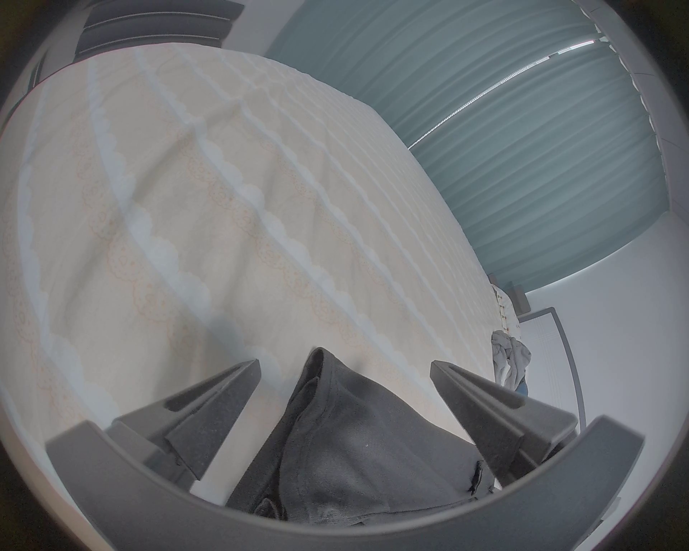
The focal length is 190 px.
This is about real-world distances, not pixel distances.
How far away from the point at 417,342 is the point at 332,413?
147 mm

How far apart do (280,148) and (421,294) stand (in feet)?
0.85

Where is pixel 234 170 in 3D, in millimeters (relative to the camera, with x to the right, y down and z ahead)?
(-87, -85, 124)

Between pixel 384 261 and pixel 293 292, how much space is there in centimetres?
13.1

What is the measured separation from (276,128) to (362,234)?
0.17 m

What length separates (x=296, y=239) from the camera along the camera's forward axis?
145mm

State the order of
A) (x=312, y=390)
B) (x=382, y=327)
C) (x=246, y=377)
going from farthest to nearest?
(x=382, y=327), (x=312, y=390), (x=246, y=377)

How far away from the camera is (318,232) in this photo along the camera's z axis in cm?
16.5

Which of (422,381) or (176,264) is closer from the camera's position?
(176,264)

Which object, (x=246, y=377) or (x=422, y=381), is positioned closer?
(x=246, y=377)

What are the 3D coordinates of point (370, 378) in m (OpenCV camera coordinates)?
(0.023, 0.086, 0.143)

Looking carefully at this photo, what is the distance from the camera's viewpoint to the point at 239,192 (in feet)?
0.40

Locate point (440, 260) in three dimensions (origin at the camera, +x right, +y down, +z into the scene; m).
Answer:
(0.218, -0.035, 0.389)

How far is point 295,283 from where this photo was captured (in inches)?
5.14

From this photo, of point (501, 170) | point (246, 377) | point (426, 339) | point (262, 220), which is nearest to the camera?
point (246, 377)

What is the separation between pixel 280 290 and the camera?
12.1 centimetres

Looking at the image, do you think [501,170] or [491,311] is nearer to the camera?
[491,311]

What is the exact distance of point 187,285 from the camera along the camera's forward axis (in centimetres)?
8.2

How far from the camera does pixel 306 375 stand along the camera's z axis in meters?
0.11

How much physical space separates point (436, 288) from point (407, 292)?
112 mm

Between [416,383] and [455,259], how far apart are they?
43.9cm

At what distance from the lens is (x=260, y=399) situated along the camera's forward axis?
0.09 m

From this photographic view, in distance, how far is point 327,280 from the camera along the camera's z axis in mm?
152
